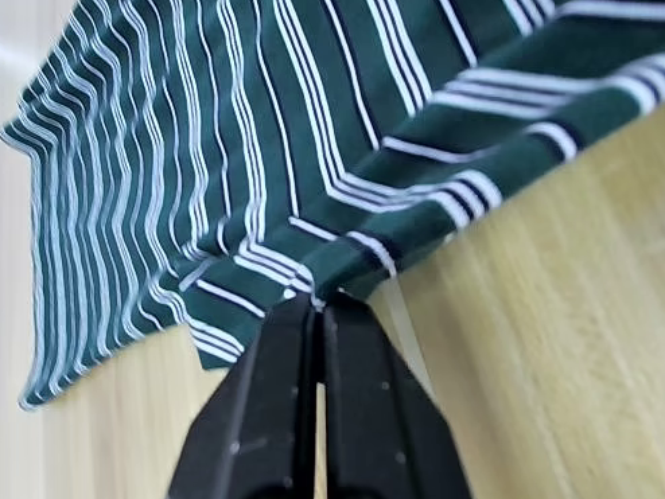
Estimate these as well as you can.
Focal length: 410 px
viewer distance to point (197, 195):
19.1 cm
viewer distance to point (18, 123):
32.0 cm
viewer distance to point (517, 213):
11.8 cm
